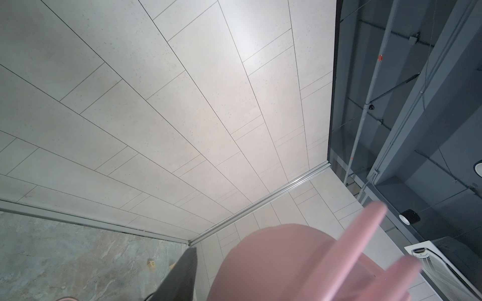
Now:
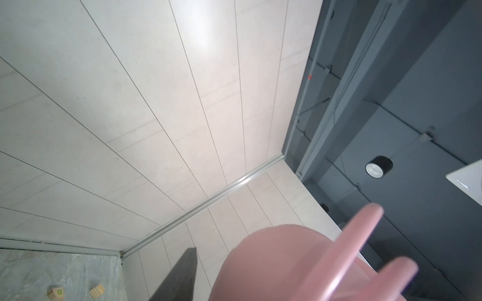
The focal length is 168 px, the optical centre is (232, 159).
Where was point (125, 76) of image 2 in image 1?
[178, 134]
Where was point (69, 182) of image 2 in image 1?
[154, 196]
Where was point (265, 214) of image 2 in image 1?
[307, 223]
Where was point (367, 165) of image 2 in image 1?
[477, 166]
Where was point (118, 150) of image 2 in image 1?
[179, 175]
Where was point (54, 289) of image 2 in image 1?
[150, 261]
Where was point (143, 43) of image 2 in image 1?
[186, 114]
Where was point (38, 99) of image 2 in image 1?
[137, 156]
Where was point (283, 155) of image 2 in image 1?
[329, 162]
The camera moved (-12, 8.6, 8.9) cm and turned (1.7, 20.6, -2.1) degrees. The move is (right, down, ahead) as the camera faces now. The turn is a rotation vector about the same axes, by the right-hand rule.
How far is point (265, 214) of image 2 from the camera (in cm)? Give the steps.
In image 1: (307, 223)
Lens distortion: small, but non-square pixels can throw off triangulation
Depth: about 85.3 cm
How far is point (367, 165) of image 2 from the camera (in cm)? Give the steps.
In image 1: (477, 166)
Lens distortion: small
With the camera's turn undone = (477, 166) rotated by (-1.7, -20.6, 2.1) degrees = (349, 173)
Disparity in x = 349 - 367 = -18 px
Pixels from centre = 349 - 232 = 117 px
Depth = (focal length * move right - pixels from centre * move ahead) / disparity = (168 * (-12) - 117 * 8.9) / (-18) = (-2016 - 1041.3) / (-18) = -3057.3 / (-18) = 169.9 cm
